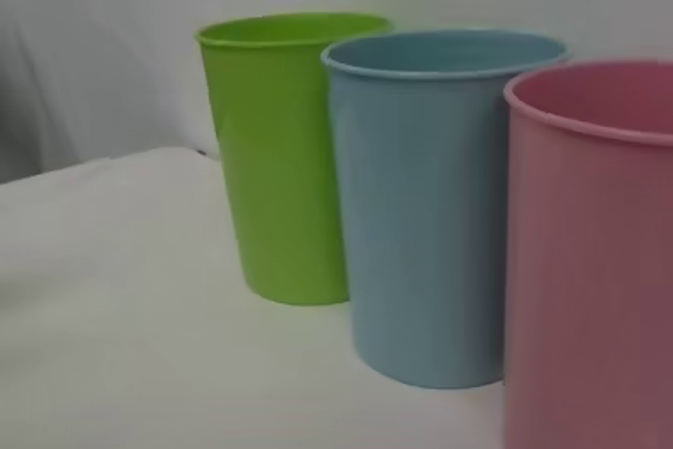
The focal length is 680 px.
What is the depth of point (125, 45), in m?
1.084
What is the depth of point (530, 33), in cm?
47.8
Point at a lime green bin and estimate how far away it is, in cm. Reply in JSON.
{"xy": [269, 96], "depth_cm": 50.1}
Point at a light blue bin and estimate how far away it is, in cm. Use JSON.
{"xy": [420, 149], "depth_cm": 39.6}
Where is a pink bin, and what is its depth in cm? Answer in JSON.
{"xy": [655, 252], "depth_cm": 28.6}
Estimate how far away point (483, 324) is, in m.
0.462
